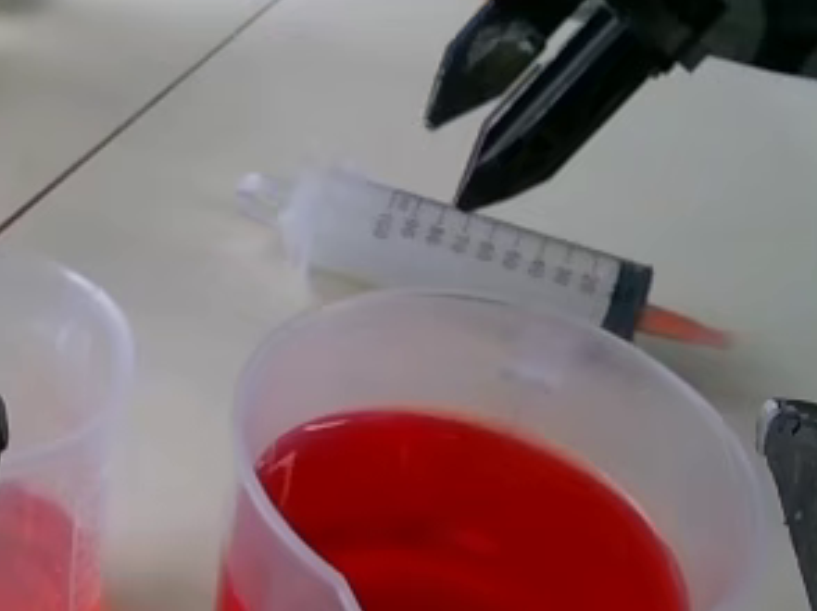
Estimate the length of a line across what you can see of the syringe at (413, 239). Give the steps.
Actual size ≈ 16.3 cm
Edge pixels: (241, 200), (650, 293)
Size in pixels = sqrt((650 - 241)^2 + (293 - 200)^2) = 419 px
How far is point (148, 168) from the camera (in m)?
0.46
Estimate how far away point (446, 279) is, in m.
0.39
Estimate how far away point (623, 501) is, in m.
0.22
